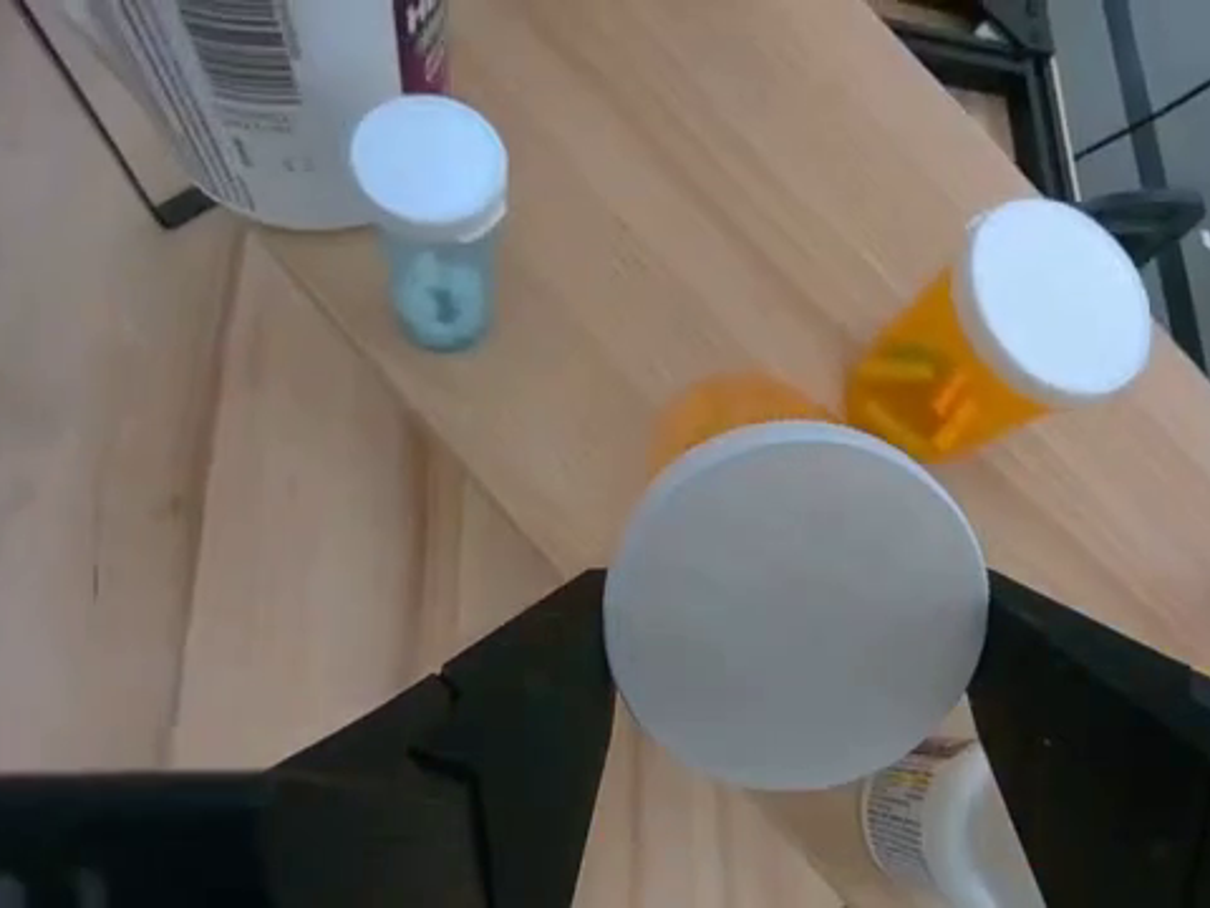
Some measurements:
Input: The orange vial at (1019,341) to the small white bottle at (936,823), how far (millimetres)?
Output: approx. 96 millimetres
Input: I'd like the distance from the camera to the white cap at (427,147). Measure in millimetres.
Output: approx. 143 millimetres
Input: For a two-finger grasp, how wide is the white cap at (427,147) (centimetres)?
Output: approx. 2.6 centimetres
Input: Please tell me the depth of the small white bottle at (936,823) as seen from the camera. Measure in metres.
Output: approx. 0.162 metres
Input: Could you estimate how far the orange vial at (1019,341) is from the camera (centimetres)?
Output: approx. 15.8 centimetres
